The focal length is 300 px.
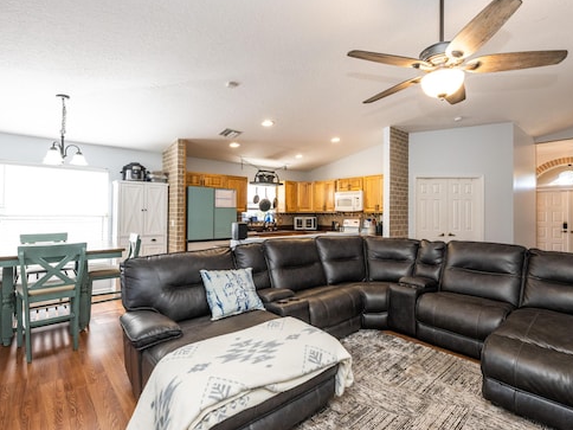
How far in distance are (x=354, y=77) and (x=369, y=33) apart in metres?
0.83

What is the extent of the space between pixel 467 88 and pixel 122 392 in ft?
15.3

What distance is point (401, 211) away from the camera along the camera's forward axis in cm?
526

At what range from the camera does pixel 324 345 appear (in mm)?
1876

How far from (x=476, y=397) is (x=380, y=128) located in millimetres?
4255

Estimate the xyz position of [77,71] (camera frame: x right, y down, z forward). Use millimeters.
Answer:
(-1853, -1297, 2943)

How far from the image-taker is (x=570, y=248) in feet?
20.8

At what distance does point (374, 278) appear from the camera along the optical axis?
3643mm

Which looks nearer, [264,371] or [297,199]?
[264,371]

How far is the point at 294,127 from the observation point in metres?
4.85

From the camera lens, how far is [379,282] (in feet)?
11.3

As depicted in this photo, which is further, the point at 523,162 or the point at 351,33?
the point at 523,162

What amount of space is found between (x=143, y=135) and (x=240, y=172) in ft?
8.52

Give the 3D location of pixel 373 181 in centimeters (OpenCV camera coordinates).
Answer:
(187, -71, 621)

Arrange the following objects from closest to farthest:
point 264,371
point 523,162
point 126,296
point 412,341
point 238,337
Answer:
point 264,371 → point 238,337 → point 126,296 → point 412,341 → point 523,162

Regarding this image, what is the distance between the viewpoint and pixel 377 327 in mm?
3169

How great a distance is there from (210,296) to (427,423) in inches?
68.9

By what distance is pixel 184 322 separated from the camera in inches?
96.1

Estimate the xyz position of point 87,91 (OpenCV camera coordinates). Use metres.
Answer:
(-2.04, -1.28, 3.38)

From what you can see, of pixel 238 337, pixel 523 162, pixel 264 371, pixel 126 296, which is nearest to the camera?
pixel 264 371

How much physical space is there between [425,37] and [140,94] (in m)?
2.99

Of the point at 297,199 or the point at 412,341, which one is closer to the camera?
the point at 412,341

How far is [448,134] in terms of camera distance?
5.13m
